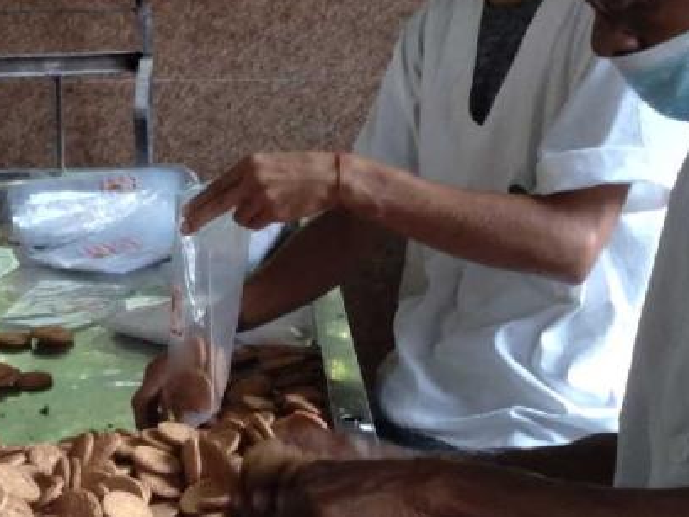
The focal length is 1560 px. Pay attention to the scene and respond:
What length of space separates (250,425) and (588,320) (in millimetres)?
585

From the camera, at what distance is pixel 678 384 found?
5.29ft

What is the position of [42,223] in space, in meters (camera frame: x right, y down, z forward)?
(-0.64, -0.07, 3.29)

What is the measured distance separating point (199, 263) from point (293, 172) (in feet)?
0.76

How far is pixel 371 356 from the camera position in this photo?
354 centimetres

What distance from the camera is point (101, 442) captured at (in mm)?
2145

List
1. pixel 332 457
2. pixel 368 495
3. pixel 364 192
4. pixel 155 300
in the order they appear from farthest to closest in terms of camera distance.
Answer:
pixel 155 300, pixel 364 192, pixel 332 457, pixel 368 495

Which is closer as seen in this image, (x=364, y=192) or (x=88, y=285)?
(x=364, y=192)

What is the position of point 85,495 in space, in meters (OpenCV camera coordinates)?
(-0.33, 0.30, 1.97)

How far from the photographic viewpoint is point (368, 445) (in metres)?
1.93

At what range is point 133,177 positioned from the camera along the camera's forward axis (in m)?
3.50

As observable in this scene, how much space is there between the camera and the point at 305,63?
19.5ft

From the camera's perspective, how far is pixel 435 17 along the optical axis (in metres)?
2.72

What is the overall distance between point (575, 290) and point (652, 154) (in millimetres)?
249

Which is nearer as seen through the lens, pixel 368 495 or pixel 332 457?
pixel 368 495

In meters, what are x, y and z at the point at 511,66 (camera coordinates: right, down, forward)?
(0.27, -0.31, 2.51)

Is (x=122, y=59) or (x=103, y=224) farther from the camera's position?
(x=122, y=59)

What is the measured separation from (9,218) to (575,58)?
5.05 ft

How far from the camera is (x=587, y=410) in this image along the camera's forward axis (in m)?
2.49

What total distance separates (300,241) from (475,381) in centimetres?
41

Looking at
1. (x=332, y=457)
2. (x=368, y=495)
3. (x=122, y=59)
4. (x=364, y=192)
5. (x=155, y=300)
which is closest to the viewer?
(x=368, y=495)

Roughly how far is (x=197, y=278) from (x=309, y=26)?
3.68 meters

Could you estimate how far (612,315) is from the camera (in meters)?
2.47
